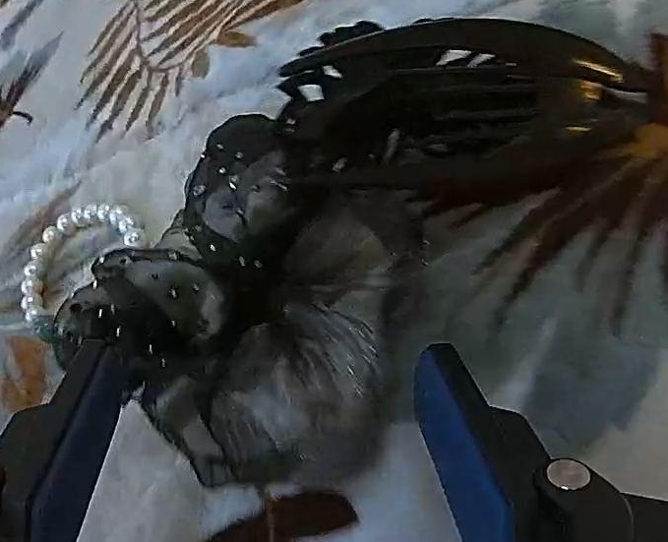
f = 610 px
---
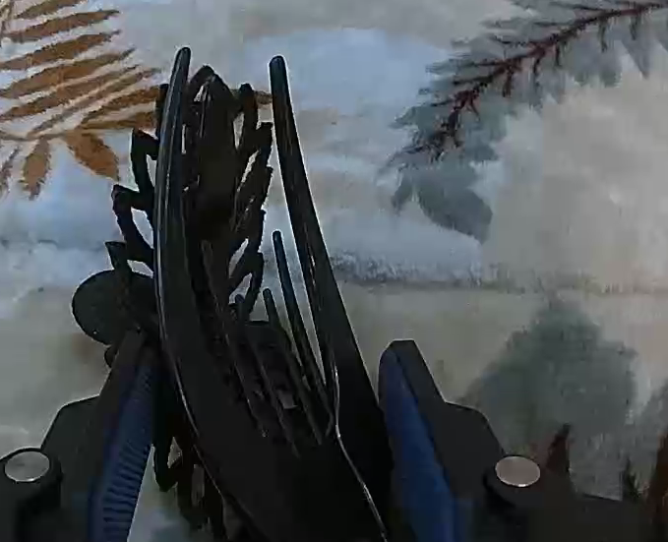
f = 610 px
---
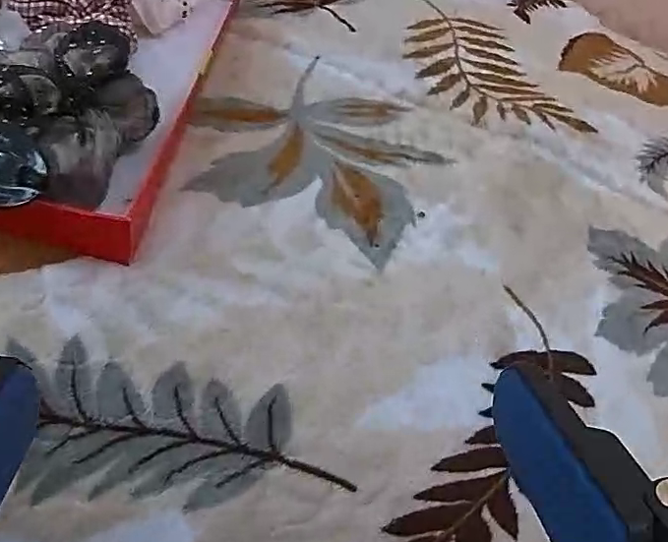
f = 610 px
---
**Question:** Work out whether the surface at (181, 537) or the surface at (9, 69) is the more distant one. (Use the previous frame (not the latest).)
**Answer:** the surface at (9, 69)

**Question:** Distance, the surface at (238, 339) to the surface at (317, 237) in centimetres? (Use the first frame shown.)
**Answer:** about 2.9 cm

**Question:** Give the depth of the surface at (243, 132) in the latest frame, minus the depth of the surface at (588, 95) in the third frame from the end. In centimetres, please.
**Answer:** 18.4 cm

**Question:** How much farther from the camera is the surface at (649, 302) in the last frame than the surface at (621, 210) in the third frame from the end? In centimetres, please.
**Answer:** 17.9 cm

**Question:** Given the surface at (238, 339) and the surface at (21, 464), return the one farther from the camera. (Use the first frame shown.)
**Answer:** the surface at (238, 339)

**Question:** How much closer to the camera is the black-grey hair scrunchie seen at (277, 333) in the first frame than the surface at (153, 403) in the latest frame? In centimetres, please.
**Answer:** 8.6 cm

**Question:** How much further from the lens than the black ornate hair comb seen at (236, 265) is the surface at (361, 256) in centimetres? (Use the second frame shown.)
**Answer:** about 3.3 cm

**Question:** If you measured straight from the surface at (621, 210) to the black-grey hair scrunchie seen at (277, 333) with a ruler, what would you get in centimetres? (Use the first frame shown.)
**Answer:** about 9.4 cm

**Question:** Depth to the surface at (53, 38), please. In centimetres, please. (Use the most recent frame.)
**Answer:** about 28.3 cm

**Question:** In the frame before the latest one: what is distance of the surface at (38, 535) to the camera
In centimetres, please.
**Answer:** about 6.8 cm

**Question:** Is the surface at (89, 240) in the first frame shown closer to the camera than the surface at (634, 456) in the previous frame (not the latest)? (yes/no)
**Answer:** no

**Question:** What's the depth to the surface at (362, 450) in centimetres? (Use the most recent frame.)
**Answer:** about 23.2 cm

